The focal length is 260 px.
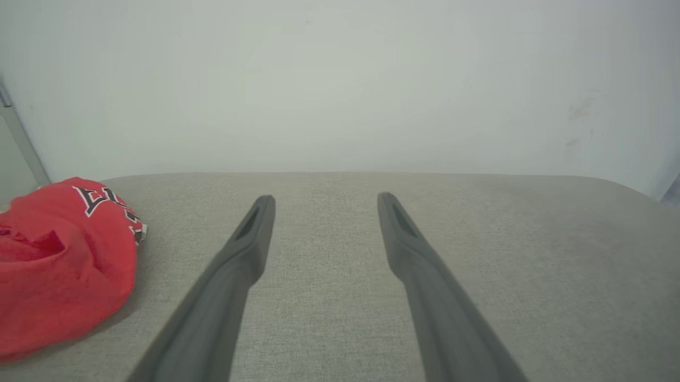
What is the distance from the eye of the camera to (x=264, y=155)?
63.7cm

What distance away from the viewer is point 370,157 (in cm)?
67.0

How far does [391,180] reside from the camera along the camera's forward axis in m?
0.46

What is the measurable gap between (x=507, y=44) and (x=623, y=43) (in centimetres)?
33.4

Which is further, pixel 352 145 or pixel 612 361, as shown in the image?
pixel 352 145

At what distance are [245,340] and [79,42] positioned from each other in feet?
2.20

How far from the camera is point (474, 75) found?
60.5cm

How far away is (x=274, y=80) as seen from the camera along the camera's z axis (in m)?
0.56

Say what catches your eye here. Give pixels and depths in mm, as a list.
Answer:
- garment (59, 271): 172 mm

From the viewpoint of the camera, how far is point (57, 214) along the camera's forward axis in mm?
233

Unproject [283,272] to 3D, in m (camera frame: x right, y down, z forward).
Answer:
(-0.055, 0.089, 0.258)

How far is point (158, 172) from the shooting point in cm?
63.5

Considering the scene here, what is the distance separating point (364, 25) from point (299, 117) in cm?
23.8

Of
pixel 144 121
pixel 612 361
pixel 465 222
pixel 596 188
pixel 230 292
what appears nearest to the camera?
pixel 230 292

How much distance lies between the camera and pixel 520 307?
0.772ft

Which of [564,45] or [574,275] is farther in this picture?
[564,45]

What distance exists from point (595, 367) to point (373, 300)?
7.26 inches

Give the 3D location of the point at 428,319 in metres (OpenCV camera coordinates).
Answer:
(0.021, 0.032, 0.061)
